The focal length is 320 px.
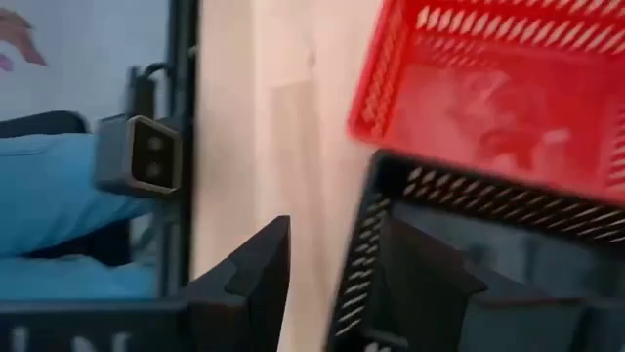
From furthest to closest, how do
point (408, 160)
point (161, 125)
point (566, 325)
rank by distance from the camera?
point (161, 125) → point (408, 160) → point (566, 325)

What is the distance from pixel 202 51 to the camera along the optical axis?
25.1cm

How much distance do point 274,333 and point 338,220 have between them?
0.125 meters

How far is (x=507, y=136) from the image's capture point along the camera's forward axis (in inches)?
7.52

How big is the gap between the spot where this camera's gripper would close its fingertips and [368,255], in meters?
0.073

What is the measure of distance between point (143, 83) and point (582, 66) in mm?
283

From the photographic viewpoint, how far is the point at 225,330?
4.4cm

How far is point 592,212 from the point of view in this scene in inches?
5.55

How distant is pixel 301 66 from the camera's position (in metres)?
0.231

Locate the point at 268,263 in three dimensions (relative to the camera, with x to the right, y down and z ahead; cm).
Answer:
(-1.0, 1.9, 7.0)

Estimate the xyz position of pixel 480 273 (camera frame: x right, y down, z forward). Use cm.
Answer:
(3.6, 2.0, 6.7)

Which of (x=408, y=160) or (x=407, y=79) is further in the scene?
(x=407, y=79)

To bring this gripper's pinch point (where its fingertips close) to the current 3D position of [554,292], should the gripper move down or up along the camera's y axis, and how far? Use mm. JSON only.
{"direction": "down", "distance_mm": 44}

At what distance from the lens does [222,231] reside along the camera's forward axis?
215mm

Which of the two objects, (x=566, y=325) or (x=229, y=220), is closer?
(x=566, y=325)

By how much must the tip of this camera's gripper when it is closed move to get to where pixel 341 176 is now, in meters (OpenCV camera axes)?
(0.008, -0.019, 0.098)

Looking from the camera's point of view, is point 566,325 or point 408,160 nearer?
point 566,325

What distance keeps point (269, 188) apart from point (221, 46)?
0.123 meters

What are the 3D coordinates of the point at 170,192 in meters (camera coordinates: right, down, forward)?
(-0.094, 0.010, 0.209)

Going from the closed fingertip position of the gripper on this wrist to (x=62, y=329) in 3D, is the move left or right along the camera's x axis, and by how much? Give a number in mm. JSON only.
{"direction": "left", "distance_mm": 38}

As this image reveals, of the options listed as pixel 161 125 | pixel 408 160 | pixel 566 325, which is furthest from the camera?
pixel 161 125

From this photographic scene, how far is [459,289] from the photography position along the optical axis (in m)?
0.062

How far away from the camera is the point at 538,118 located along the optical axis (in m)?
0.189

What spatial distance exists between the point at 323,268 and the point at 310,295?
0.060ft

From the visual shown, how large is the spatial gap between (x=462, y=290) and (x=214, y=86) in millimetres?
227

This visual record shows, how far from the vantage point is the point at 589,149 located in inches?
7.11

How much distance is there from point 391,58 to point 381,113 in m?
0.034
